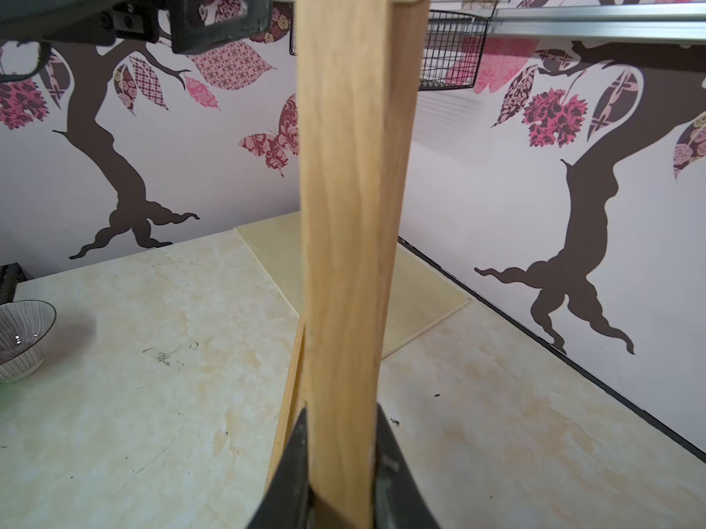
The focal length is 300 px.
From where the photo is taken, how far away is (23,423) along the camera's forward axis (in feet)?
1.110

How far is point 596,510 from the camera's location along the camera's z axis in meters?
0.339

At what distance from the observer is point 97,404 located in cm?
36.5

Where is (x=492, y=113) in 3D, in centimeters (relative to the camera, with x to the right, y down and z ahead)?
(24.3, -24.9, 52.2)

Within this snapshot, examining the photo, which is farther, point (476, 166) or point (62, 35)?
point (476, 166)

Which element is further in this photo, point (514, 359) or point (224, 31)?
point (514, 359)

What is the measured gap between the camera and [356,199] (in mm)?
50

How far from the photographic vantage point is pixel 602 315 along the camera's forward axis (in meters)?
0.480

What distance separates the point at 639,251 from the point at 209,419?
24.07 inches

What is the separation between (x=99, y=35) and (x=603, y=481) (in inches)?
23.23

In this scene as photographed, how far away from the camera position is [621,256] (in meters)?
0.445

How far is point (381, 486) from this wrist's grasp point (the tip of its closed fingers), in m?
0.029

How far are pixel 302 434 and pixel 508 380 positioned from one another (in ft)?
1.505

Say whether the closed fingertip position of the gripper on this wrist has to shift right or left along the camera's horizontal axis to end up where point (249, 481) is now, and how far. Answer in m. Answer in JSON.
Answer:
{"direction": "left", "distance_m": 0.109}

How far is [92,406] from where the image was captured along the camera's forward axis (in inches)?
14.24

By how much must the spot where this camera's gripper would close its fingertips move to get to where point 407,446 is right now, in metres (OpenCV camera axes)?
(0.068, 0.156, 0.269)

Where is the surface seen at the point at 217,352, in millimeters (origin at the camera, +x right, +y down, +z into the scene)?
(-203, 122, 439)

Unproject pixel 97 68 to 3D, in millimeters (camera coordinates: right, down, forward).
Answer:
(-443, -316, 484)

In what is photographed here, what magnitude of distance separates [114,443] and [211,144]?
544 millimetres

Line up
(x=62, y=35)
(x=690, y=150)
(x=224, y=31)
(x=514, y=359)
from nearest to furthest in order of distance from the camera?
1. (x=62, y=35)
2. (x=224, y=31)
3. (x=690, y=150)
4. (x=514, y=359)

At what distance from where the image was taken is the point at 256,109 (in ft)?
2.188

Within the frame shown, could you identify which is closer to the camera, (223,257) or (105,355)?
(105,355)

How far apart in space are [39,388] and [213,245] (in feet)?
1.145

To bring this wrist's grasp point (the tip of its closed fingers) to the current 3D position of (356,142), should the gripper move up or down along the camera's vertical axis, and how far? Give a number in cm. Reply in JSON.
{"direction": "up", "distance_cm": 6.6}

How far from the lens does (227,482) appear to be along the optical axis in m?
0.319

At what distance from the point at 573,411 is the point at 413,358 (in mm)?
221

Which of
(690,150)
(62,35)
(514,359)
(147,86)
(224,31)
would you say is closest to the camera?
(62,35)
